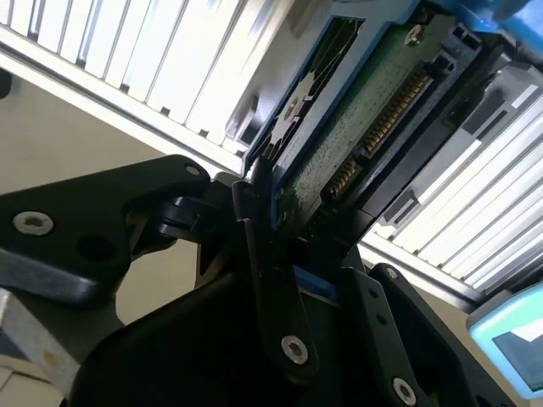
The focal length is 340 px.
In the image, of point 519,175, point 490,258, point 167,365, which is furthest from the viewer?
point 490,258

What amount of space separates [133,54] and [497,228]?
41.6cm

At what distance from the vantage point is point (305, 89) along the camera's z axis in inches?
6.21

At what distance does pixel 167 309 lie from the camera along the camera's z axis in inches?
2.80

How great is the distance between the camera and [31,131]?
1277 millimetres

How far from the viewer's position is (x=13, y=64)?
0.305 m

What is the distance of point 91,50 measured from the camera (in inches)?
11.63

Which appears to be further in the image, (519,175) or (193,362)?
(519,175)

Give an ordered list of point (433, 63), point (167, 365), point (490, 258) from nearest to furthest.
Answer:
point (167, 365)
point (433, 63)
point (490, 258)

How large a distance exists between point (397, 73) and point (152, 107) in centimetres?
27.8

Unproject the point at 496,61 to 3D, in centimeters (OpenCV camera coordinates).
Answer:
(5.5, -3.4, 8.1)

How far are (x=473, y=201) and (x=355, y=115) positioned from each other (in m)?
0.314

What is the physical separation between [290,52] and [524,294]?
14.64 inches

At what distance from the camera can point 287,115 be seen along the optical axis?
6.52 inches

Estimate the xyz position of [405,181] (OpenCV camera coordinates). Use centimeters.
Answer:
(4.0, -0.6, 9.8)

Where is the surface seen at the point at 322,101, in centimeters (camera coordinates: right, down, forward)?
(2.0, -3.8, 12.6)

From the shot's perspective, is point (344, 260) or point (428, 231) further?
point (428, 231)

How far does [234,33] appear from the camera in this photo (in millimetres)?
280

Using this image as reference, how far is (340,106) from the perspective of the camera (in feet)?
0.380

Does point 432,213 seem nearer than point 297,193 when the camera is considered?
No

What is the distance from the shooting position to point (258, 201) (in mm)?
122

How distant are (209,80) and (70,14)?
0.410 feet

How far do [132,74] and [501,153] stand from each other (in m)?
0.357
